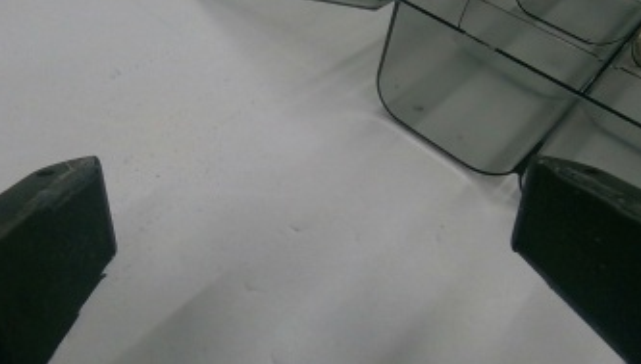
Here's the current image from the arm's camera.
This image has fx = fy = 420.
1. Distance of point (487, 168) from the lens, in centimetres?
16 cm.
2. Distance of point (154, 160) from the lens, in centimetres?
14 cm.
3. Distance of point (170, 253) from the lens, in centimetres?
12 cm.
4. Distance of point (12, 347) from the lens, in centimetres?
5 cm.
